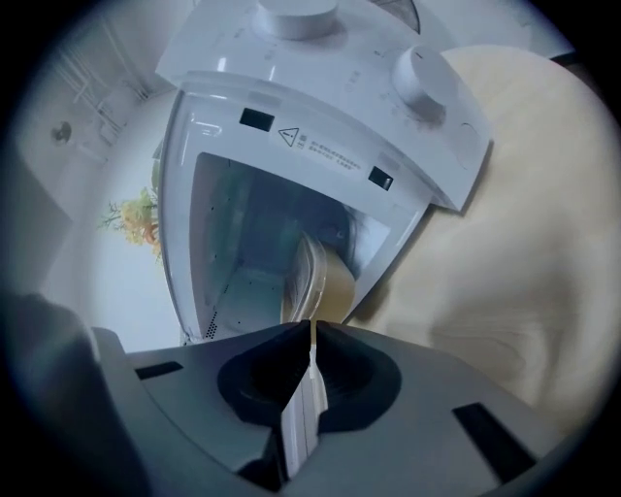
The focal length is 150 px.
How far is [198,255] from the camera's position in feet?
0.43

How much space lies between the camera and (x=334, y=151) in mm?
91

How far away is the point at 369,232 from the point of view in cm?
17.3

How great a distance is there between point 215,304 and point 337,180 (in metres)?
0.31

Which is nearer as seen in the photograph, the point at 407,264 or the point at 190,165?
the point at 190,165

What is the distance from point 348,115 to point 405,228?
119mm

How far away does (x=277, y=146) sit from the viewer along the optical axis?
0.09 metres

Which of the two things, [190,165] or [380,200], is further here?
[380,200]

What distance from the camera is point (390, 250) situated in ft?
0.50

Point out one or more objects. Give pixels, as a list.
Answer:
- container (324, 281)

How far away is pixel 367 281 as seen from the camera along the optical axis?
17.4cm

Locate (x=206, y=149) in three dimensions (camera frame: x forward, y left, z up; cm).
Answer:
(7.6, 7.4, 6.9)

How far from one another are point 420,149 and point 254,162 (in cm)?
11.4

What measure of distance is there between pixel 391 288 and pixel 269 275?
0.34 metres

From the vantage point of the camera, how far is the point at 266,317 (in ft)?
1.00

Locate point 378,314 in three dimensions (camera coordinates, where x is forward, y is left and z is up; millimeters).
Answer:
(180, -89, -88)

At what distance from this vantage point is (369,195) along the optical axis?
0.375 feet
